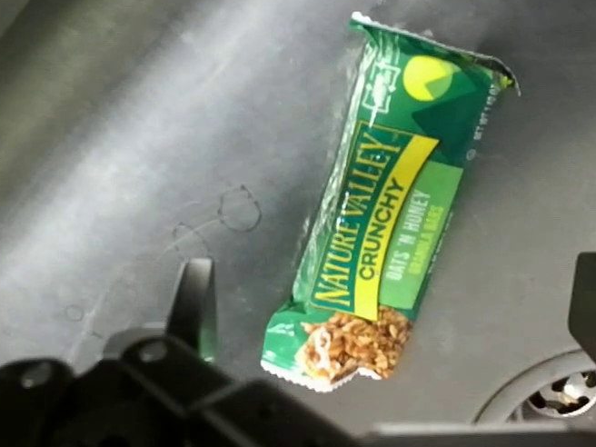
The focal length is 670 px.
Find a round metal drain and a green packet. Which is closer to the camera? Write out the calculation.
Round metal drain: pixel (559, 392), depth ≈ 25.6 cm
Green packet: pixel (430, 84), depth ≈ 19.3 cm
Compare the depths: 19.3 < 25.6
Closer: green packet
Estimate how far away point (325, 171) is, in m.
0.227
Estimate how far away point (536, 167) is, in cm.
22.3
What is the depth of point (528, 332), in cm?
24.7
